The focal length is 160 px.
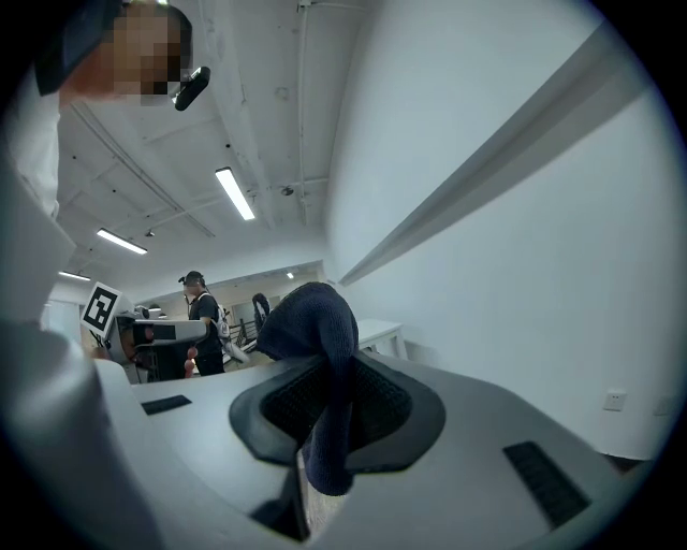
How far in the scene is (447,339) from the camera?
3.381 ft

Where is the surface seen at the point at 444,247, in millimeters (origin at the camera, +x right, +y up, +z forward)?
(670, 159, 931)

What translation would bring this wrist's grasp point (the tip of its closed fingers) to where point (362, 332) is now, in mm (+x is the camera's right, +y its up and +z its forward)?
(196, -492, 1291)

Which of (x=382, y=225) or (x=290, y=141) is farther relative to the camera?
(x=290, y=141)

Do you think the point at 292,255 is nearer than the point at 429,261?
No

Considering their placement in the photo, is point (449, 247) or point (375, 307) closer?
point (449, 247)

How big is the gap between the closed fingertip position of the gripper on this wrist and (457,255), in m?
1.03

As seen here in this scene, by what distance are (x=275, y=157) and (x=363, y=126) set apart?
1.68 meters

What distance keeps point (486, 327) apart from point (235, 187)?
9.872 feet

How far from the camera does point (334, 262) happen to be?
3.75 metres

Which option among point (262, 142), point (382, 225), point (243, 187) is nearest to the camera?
point (382, 225)

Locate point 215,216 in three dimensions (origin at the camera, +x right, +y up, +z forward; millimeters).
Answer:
(-2941, 1303, 3088)

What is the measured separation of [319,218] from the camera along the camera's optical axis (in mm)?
3993

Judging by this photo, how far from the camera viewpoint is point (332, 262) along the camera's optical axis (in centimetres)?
400.9

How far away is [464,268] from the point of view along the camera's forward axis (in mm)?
815

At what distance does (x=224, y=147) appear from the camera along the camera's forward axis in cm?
171.7

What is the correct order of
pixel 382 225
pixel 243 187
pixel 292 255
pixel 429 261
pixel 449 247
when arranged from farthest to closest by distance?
pixel 292 255, pixel 243 187, pixel 382 225, pixel 429 261, pixel 449 247

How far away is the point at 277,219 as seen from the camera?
12.775 feet

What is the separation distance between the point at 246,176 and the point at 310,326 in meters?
3.10

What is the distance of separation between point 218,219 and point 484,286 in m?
4.71

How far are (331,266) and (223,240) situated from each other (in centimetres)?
301.5

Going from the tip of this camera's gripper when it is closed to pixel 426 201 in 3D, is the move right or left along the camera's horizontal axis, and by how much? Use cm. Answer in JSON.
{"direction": "right", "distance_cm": 50.1}

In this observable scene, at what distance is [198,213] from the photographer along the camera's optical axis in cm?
275.5

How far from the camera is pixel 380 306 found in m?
2.14

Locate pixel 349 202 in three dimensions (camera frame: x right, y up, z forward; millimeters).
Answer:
(103, 889, 1955)

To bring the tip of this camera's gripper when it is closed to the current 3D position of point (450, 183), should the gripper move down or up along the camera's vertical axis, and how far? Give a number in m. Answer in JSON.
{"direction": "up", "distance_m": 0.505}

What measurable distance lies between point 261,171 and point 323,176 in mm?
1068
